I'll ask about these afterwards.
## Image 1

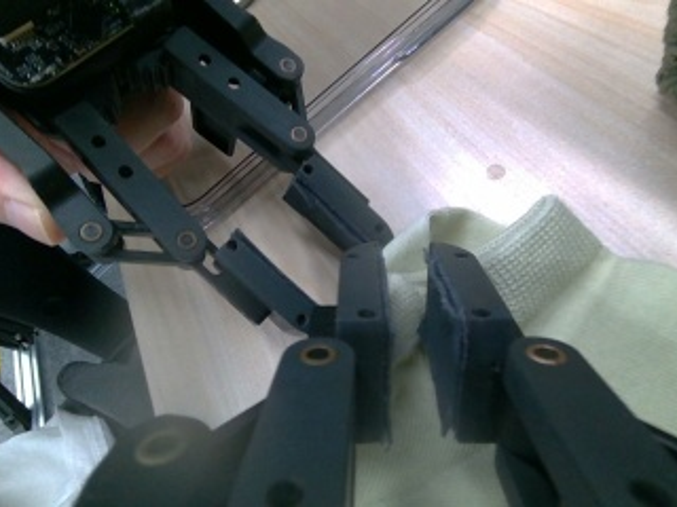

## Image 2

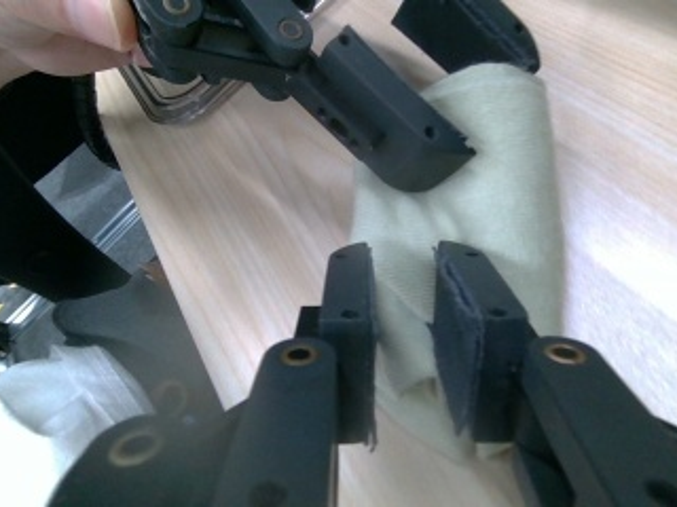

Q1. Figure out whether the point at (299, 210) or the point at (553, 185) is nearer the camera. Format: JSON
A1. {"answer": "point at (553, 185)"}

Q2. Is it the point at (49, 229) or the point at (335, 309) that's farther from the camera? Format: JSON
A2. {"answer": "point at (49, 229)"}

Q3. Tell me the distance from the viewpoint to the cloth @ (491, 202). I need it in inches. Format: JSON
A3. {"answer_in": 3.6}

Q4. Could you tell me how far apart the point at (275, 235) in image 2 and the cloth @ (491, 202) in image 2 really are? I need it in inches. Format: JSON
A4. {"answer_in": 3.5}

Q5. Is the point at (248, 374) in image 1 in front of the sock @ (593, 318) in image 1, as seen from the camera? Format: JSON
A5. {"answer": false}

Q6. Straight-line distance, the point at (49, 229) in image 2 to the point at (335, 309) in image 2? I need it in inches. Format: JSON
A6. {"answer_in": 16.1}

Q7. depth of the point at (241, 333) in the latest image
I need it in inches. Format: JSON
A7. {"answer_in": 6.0}

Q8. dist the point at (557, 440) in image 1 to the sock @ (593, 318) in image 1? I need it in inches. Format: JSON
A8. {"answer_in": 2.4}

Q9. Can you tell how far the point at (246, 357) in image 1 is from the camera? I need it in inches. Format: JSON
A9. {"answer_in": 6.5}

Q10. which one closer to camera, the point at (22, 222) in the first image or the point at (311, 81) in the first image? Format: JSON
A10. {"answer": "point at (22, 222) in the first image"}

